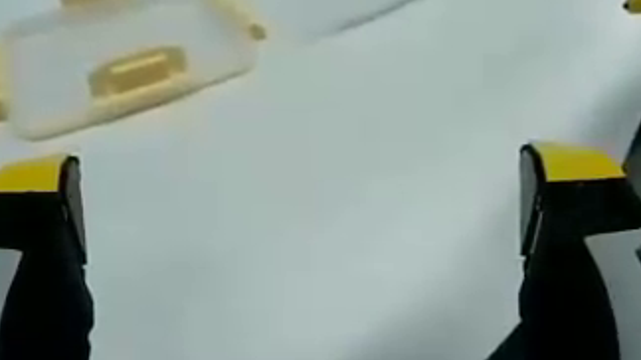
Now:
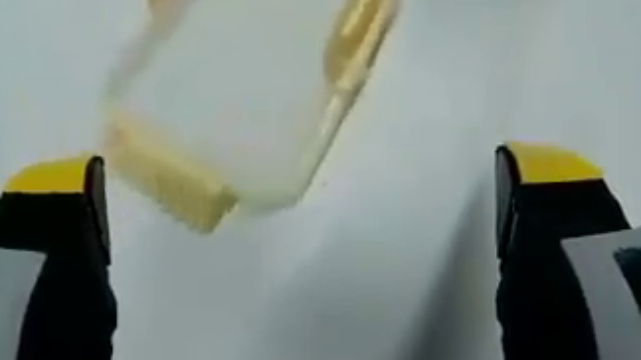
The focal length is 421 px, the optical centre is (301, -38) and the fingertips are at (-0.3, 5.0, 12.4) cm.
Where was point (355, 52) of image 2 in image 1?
[120, 90]
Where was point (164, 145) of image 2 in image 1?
[3, 72]
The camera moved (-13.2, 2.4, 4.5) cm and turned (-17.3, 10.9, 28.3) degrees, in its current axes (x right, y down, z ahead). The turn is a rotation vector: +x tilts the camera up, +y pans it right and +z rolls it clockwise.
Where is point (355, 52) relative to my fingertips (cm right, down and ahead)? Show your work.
In image 1: (120, 90)
Lens distortion: significant, but it mostly cancels in the depth
Without the rotation = (120, 90) rotated by (17.3, -10.9, -28.3) degrees = (93, 59)
Parallax in x = 93 − 355 = -262 px
Pixels from centre = 93 − 301 = -208 px
Depth = (focal length × move right − pixels from centre × move ahead) / parallax = (421 × (-13.2) − (-208) × 4.5) / (-262) = (-5557.2 − (-936)) / (-262) = -4621.2 / (-262) = 17.6 cm
Right of the camera = (x − centre x) × depth / focal length = (355 − 301) × 17.6 / 421 = 2.3 cm
Down from the camera = (y − centre y) × depth / focal length = (52 − (-38)) × 17.6 / 421 = 3.8 cm
From the fingertips = (right, down, depth) − fingertips = (2.3, 3.8, 17.6) − (-0.3, 5.0, 12.4) = (2.6, -1.2, 5.2) cm
Between the fingers? no
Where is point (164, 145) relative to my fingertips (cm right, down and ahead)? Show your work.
In image 1: (3, 72)
Lens distortion: too large to triangulate
Estimated depth ≈ 16.7 cm
Right of the camera ≈ -6.0 cm
Down from the camera ≈ 8.1 cm
From the fingertips = (right, down, depth) − fingertips = (-6.0, 8.1, 16.7) − (-0.3, 5.0, 12.4) = (-5.7, 3.1, 4.3) cm
Between the fingers? no
